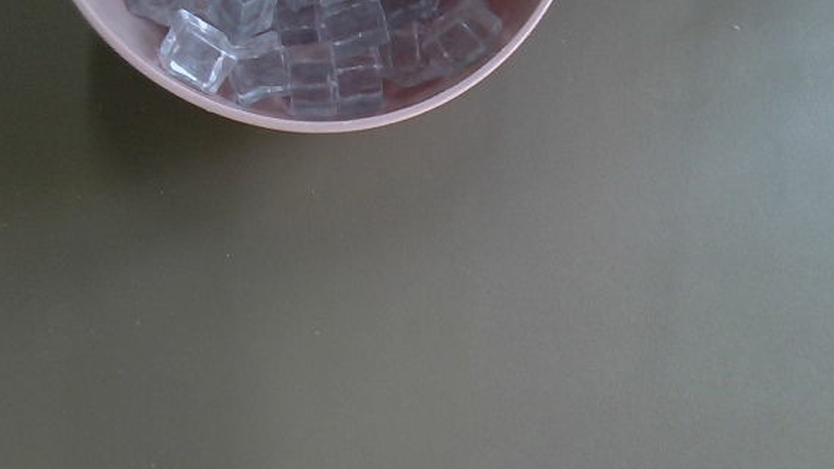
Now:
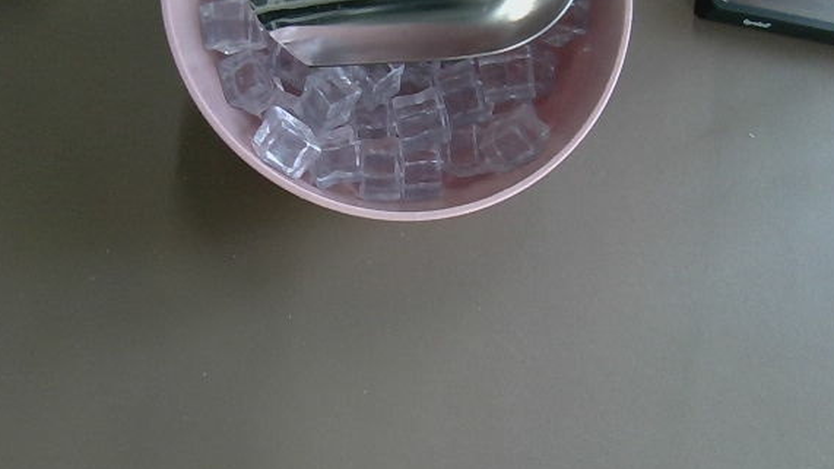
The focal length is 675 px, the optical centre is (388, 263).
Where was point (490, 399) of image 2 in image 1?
[453, 333]
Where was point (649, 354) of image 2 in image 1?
[626, 275]
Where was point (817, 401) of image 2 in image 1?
[809, 316]
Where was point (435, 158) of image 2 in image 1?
[373, 63]
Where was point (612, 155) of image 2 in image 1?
[580, 56]
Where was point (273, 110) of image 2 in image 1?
[179, 14]
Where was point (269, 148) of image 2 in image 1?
[176, 59]
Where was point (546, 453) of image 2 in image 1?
[517, 387]
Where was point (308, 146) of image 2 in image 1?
[223, 55]
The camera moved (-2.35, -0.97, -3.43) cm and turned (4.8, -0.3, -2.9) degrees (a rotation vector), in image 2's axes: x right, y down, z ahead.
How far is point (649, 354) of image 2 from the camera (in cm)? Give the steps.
Same point in image 1: (626, 275)
Lens distortion: small
Without the rotation = (626, 275) rotated by (-4.8, 0.3, 2.9) degrees = (629, 344)
Shift in x = 629 - 649 = -20 px
Pixels from centre = 629 - 388 = 241 px
Depth = (focal length · move right - pixels from centre · move ahead) / shift = (675 · (-2.35) - 241 · (-3.43)) / (-20) = (-1586.25 - (-826.63)) / (-20) = -759.62 / (-20) = 38.0 cm
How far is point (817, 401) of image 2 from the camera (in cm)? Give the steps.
Same point in image 1: (809, 316)
Lens distortion: small
Without the rotation = (809, 316) rotated by (-4.8, 0.3, 2.9) degrees = (814, 395)
Shift in y = 395 - 401 = -6 px, too small to triangulate
Depth ≈ 38.8 cm
